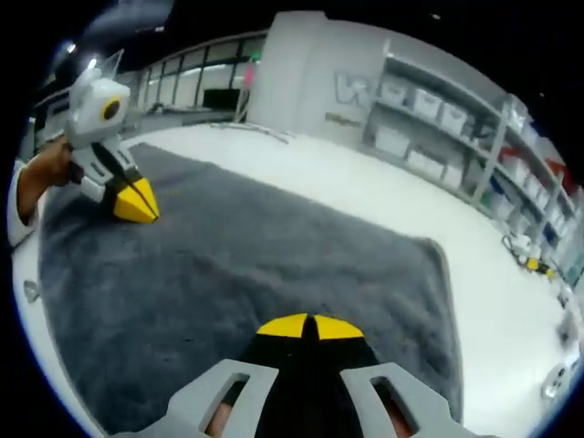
**Question:** ok so the spot at pixel <170, 151> and the spot at pixel <359, 136>, which one is further away from the camera in this shot
Answer in a sentence.
**Answer:** The spot at pixel <359, 136> is deeper.

**Question:** Can you tell how far the spot at pixel <378, 97> is from the camera in metres? Tell me briefly.
**Answer:** About 1.59m.

**Question:** Distance, the spot at pixel <378, 97> to the spot at pixel <170, 151> in metres? Answer in a sentence.
**Answer:** It comes to 2.04m.

**Question:** Tell me how far into the scene the spot at pixel <371, 168> sits, measured from the camera. Answer in metres. Tell me briefly.
**Answer:** Depth: 0.63m.

**Question:** How far back from the lens is the spot at pixel <365, 217> in metres? Answer in a sentence.
**Answer:** The camera is 0.28m from the spot at pixel <365, 217>.

**Question:** Depth-wise, which is further back, the spot at pixel <344, 230> or the spot at pixel <411, 333>? Tell me briefly.
**Answer:** The spot at pixel <344, 230>, I'd say.

